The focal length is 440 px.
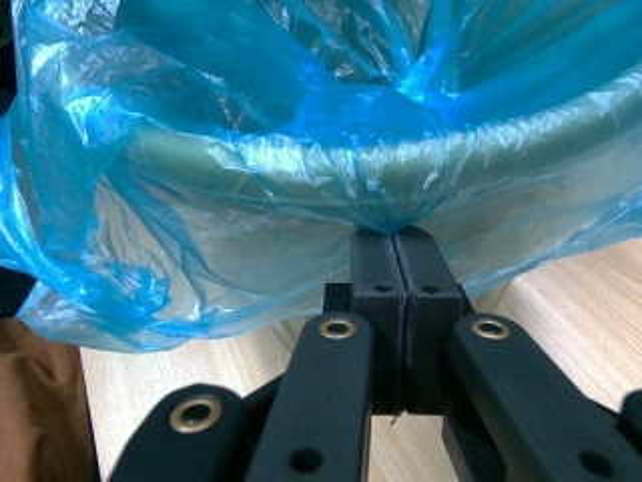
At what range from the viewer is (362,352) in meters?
0.07

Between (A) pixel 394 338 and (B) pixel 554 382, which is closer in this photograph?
(B) pixel 554 382

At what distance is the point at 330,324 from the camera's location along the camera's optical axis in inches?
2.89

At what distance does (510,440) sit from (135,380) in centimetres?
27.6

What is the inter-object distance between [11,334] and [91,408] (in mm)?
168

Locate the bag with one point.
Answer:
(322, 121)

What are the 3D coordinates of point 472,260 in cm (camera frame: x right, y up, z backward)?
(5.1, -0.6, -14.3)

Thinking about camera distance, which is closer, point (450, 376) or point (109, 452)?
point (450, 376)

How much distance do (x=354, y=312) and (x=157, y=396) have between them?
23.6cm

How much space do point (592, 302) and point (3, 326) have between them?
1.548 ft

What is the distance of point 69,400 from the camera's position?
33.4 cm

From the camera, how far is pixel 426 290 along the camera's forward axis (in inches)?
3.09

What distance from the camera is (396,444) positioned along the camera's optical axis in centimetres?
23.6

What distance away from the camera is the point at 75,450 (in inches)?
12.17

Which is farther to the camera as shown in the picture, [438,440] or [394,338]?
[438,440]

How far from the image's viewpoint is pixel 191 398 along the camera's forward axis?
6.1cm

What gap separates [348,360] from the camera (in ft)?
0.21

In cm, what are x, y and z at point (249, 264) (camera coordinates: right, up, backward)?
(-2.0, -0.7, -12.4)
